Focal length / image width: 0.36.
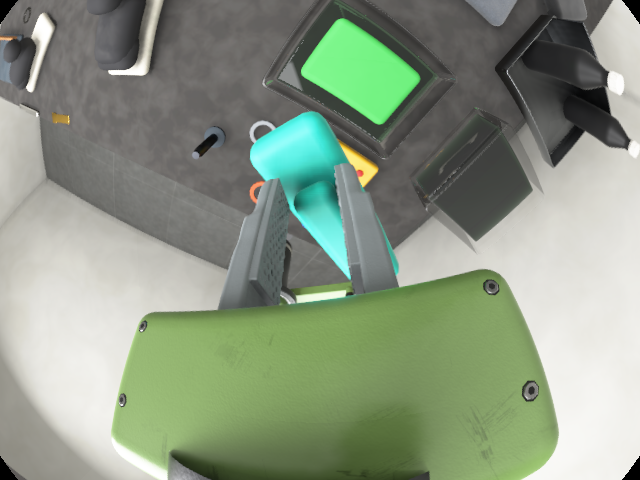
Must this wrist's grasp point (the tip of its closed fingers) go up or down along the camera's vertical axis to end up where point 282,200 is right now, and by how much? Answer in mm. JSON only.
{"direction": "down", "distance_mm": 18}

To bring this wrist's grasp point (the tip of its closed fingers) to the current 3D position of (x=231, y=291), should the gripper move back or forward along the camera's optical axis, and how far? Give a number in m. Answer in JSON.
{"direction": "back", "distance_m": 0.068}

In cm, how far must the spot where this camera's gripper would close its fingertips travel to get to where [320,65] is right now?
29.5

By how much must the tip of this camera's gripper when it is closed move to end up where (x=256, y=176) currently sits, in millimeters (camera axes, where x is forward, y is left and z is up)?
(396, 149, 115)

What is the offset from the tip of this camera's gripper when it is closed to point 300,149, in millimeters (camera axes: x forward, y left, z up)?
(-18, 5, 11)

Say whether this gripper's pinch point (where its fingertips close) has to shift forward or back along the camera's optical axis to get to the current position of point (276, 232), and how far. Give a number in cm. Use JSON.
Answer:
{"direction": "back", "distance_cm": 3.7}

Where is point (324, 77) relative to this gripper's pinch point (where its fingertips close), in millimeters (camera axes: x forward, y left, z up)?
(179, -13, 229)

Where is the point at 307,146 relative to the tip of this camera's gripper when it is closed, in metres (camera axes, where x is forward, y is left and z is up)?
(-0.020, 0.001, 0.012)

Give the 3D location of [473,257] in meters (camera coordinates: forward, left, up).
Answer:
(1.146, -0.891, -0.102)

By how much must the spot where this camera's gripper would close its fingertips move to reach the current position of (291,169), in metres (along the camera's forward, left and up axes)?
(-0.009, 0.011, 0.002)

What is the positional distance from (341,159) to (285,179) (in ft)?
0.12

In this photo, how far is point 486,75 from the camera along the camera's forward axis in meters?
0.33

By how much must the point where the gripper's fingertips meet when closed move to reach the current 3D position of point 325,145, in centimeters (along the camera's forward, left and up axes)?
(-1.9, -0.9, 1.3)

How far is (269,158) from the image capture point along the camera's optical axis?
0.13m

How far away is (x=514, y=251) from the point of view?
915mm

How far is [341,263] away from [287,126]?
4.08 inches

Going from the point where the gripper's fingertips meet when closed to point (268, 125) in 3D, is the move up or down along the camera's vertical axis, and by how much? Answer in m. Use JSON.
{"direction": "up", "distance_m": 0.201}

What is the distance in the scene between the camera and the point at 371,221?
0.271ft

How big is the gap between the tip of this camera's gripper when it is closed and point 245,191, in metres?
0.47

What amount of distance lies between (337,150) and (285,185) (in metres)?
0.04
